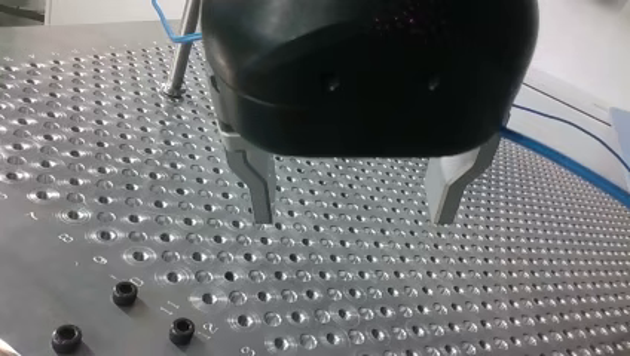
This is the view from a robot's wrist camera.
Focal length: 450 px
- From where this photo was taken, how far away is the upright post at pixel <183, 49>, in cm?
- 36.0cm
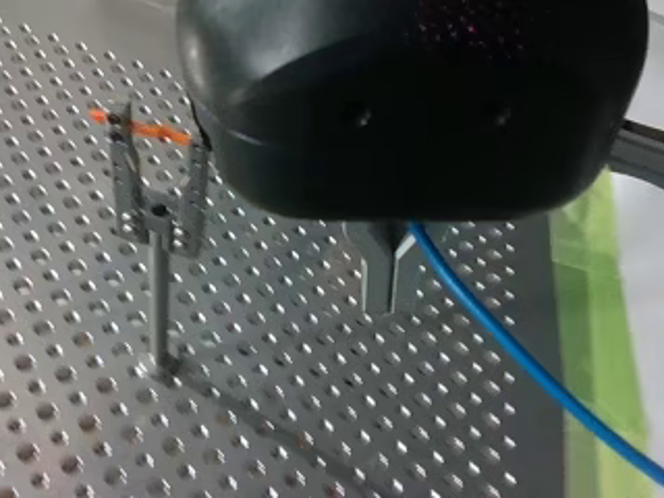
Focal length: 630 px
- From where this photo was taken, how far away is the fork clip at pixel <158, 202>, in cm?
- 23.4cm
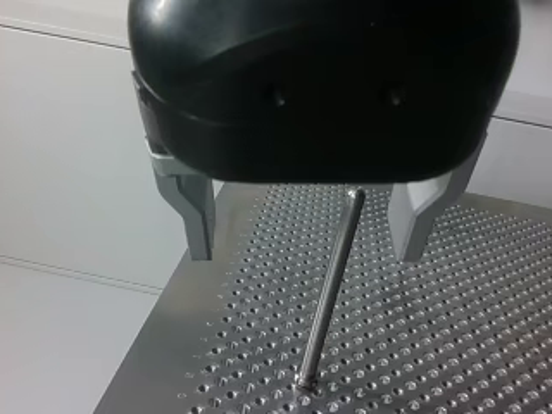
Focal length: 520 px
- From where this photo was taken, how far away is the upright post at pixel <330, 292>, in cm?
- 34.5cm
